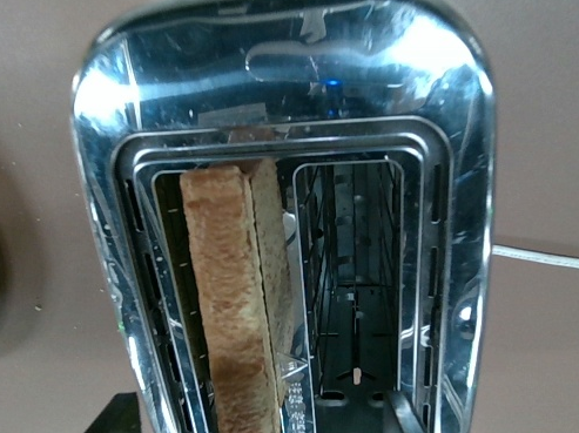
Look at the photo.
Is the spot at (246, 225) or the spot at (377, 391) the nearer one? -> the spot at (246, 225)
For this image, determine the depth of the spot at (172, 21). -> around 0.146 m
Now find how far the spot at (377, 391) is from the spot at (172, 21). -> around 0.198 m
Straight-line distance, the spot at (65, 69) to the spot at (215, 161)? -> around 0.247 m
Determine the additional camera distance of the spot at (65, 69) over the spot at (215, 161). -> around 0.183 m
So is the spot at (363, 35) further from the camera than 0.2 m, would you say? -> no
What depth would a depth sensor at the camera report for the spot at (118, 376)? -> around 0.453 m
